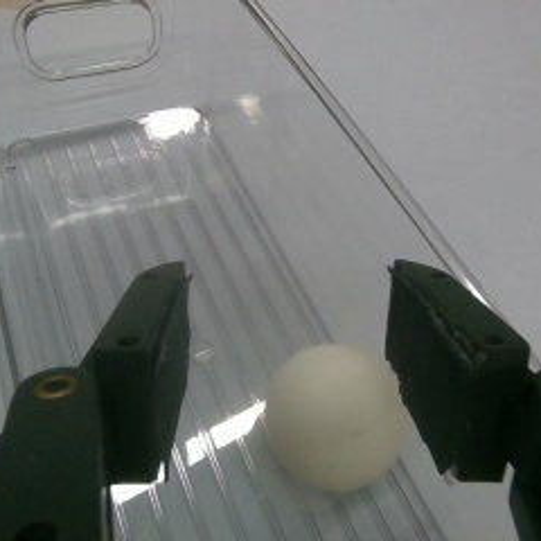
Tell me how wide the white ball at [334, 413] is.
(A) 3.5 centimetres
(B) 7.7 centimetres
(A) 3.5 centimetres
